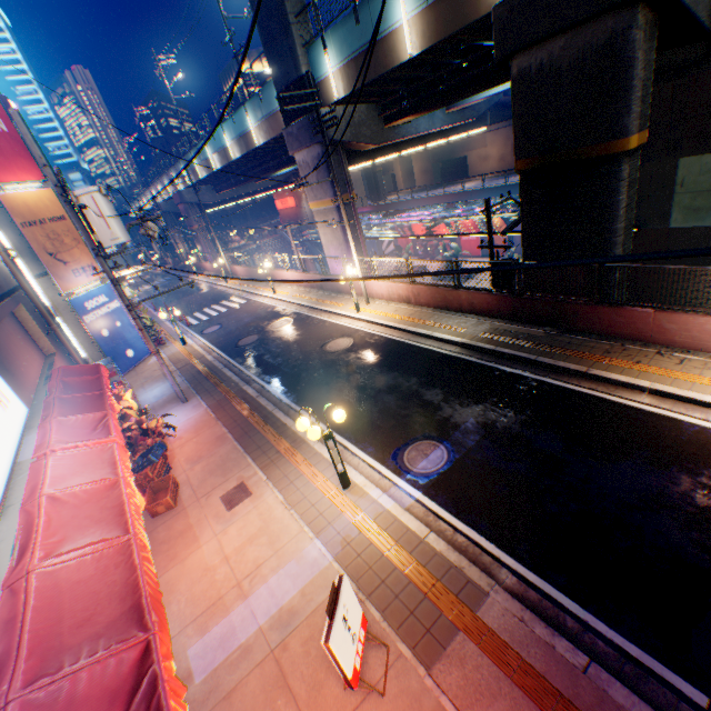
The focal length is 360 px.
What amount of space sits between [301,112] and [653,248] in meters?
19.4

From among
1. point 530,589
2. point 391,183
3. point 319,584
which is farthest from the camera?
point 391,183

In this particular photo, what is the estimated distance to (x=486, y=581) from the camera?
576 cm

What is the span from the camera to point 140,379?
1772 centimetres

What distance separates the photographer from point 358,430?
33.6 ft

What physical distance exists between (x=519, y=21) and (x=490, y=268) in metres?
11.9

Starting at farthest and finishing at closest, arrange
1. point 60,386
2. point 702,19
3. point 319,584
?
point 702,19 > point 60,386 > point 319,584

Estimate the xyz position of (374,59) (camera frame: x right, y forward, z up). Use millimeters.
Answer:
(814, 14891, 12401)

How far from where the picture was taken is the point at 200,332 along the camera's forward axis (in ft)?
74.6

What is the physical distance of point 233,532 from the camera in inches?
313

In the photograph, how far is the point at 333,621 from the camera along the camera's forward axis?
168 inches

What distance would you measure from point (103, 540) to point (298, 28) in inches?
872

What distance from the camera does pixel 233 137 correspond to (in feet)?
89.7

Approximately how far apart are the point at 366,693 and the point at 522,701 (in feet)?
6.69

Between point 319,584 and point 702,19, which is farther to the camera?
point 702,19

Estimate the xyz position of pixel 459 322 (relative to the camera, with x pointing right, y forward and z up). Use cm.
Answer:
(410, 1404, 129)

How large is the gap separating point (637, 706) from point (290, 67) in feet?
79.3

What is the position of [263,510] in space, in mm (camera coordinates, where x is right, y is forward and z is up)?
(-2135, 8281, -3610)

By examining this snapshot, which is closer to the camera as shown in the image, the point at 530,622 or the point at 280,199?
the point at 530,622

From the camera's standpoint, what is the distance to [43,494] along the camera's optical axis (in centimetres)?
443

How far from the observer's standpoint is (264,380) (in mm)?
14531

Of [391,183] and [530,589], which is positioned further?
[391,183]

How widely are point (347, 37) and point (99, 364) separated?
54.2 ft
